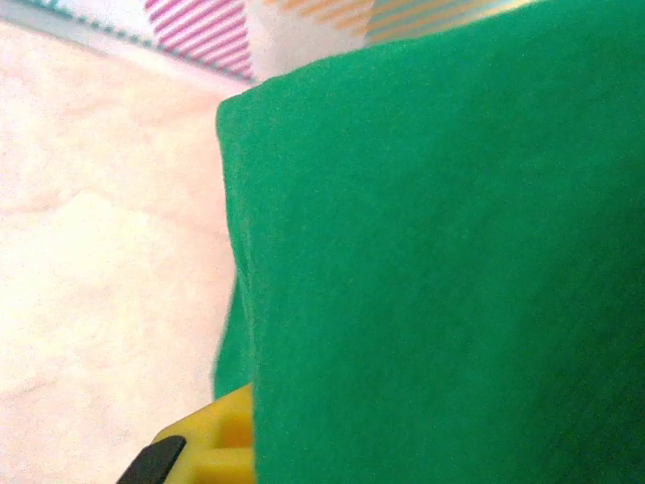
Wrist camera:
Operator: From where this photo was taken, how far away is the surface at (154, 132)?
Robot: Maybe 32.3 centimetres.
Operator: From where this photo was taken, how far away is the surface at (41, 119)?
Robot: Maybe 31.7 centimetres.
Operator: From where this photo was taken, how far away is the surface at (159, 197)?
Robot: Maybe 31.2 centimetres.
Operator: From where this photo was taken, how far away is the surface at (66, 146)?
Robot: Maybe 31.4 centimetres.
